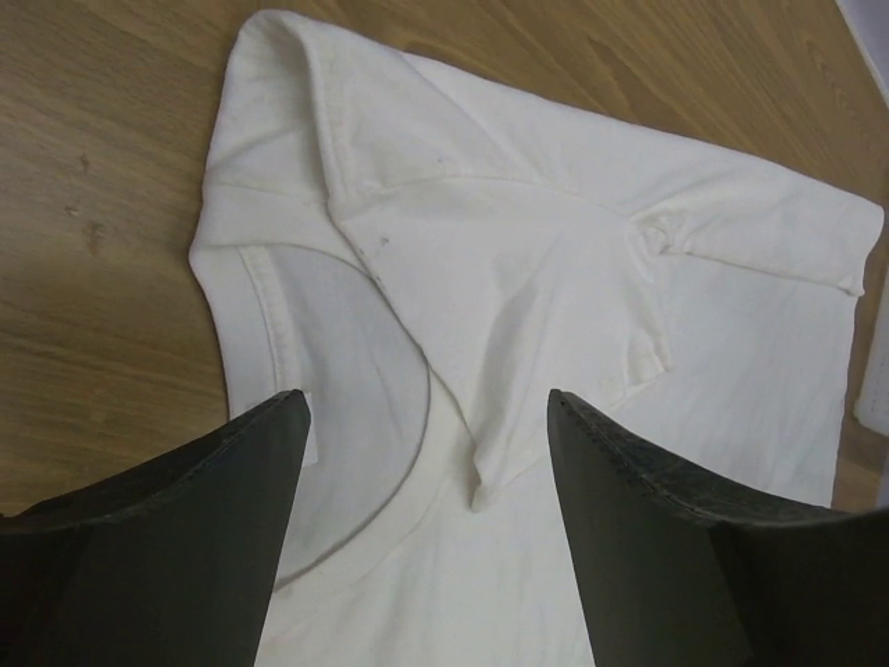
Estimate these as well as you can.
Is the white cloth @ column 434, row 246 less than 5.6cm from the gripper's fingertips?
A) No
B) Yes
A
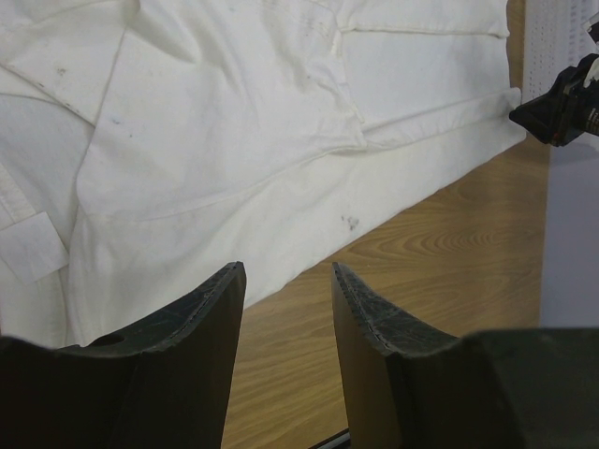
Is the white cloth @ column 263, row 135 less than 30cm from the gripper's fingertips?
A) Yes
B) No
A
